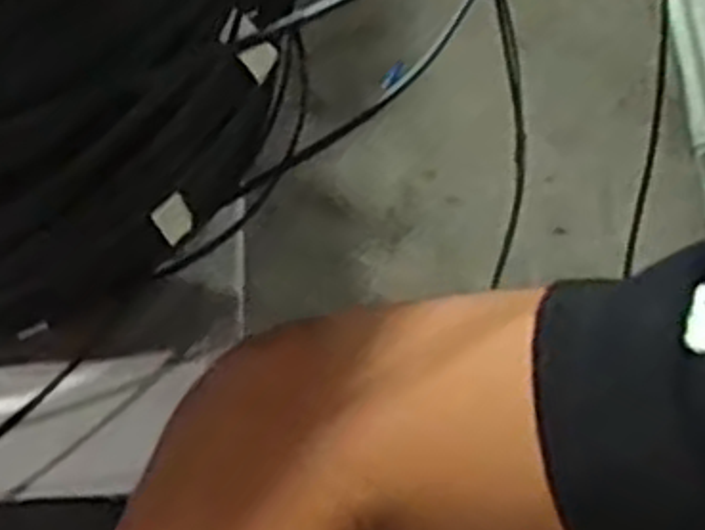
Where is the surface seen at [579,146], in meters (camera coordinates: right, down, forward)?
(0.279, -0.149, 1.450)

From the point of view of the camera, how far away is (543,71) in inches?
63.97

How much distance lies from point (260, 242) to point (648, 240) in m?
0.450

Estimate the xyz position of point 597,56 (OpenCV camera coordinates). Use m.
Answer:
(0.327, -0.284, 1.573)

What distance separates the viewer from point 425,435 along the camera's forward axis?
0.297m

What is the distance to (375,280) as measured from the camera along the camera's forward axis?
50.75 inches

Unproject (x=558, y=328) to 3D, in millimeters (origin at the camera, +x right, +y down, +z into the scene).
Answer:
(50, 15, 290)

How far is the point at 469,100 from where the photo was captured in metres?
1.290

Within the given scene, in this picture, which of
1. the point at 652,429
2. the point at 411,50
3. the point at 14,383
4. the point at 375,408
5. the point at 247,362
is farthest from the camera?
the point at 411,50

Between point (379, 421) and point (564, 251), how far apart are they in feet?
3.457

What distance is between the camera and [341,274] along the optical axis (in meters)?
1.367

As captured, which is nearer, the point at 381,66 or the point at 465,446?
the point at 465,446

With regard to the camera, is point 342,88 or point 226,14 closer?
point 226,14

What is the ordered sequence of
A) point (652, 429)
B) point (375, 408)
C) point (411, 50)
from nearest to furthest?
point (652, 429)
point (375, 408)
point (411, 50)

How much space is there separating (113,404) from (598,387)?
0.672ft

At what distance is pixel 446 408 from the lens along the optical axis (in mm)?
298

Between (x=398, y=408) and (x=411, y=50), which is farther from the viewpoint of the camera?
(x=411, y=50)

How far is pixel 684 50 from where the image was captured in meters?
1.412

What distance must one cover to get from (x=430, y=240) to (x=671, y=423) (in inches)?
42.11

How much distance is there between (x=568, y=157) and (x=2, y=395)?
1121 mm

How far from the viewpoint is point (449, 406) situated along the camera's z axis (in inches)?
11.73

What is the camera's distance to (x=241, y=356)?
0.344 meters

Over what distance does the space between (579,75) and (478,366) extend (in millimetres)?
1371
